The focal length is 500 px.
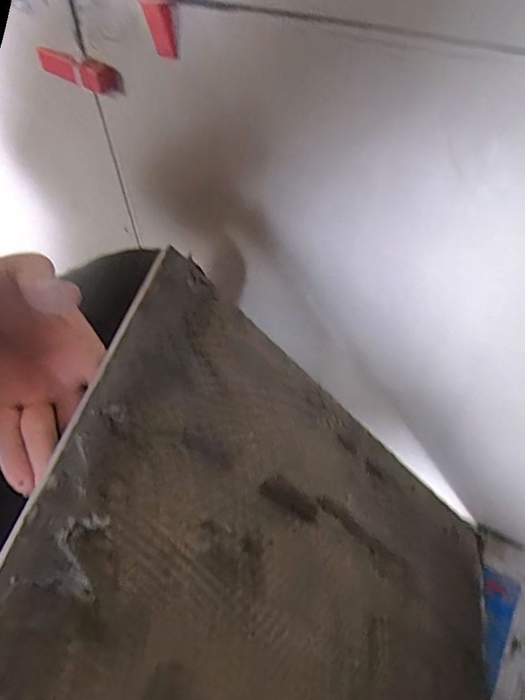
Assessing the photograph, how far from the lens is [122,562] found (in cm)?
28.6

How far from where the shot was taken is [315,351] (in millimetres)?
565

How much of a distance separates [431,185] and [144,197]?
0.975 feet

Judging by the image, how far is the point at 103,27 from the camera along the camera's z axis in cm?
39.3

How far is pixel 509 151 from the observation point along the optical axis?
0.320 m

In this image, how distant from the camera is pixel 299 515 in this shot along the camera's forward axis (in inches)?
16.06

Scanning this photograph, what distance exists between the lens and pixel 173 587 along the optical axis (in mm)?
306

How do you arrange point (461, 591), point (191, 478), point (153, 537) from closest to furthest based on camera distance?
point (153, 537) < point (191, 478) < point (461, 591)

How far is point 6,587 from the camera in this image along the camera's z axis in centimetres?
23.8

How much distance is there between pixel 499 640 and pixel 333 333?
0.441 m

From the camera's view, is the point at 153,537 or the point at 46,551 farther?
the point at 153,537

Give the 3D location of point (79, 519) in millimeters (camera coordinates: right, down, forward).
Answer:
(-98, 91, 266)

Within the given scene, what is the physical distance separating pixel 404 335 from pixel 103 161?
35.6cm

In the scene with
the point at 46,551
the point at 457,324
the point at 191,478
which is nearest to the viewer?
the point at 46,551

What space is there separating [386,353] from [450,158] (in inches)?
8.81

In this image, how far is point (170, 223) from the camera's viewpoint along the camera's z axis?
1.745 ft

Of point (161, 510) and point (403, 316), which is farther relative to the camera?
point (403, 316)

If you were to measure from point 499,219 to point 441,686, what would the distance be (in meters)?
0.455

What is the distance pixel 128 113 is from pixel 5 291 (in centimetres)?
23.7

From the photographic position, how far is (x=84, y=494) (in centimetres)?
27.4

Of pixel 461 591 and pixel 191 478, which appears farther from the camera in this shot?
pixel 461 591

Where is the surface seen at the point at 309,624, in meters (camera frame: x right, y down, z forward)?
(0.037, 0.214, 0.386)

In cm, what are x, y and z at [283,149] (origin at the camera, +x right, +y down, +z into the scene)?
(1.7, -16.6, 41.2)
